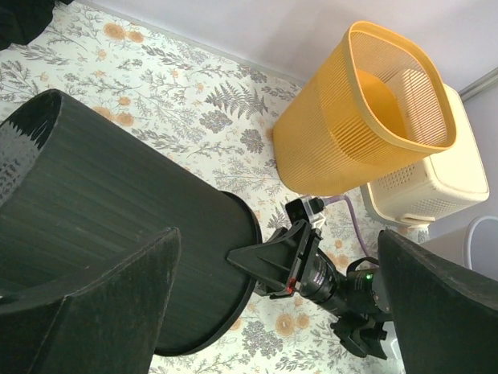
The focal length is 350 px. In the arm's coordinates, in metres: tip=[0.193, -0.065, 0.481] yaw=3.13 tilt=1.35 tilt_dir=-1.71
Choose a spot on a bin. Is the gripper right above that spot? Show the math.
Bin: pixel (104, 203)
Spot straight below the gripper: (124, 317)
Error right in the picture: about -0.067 m
Error up in the picture: about 0.068 m
Picture right, in the arm's axes = (cos(yaw), sin(yaw)) = (cos(3.13), sin(3.13)) = (-1.000, 0.012)
Picture up, in the arm's axes = (-sin(yaw), cos(yaw)) = (-0.012, -1.000)
Move = error right * picture right + error up * picture up = -0.067 * (-1.000, 0.012) + 0.068 * (-0.012, -1.000) = (0.066, -0.069) m
Target = tip + move = (0.193, -0.065) + (0.066, -0.069) = (0.259, -0.134) m
Distance to move = sqrt(0.066^2 + (-0.069)^2) = 0.095 m
Lined up (within 0.02 m)? 0.095 >= 0.02, so no
